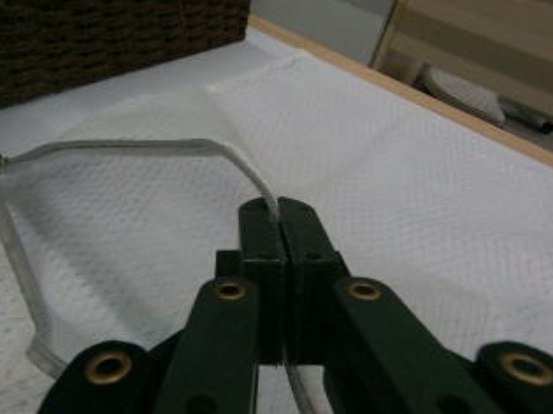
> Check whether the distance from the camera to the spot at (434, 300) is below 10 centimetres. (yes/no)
No
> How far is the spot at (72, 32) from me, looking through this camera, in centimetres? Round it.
25 centimetres
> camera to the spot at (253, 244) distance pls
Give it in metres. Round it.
0.09 metres
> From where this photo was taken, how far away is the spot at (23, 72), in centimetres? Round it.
24 centimetres
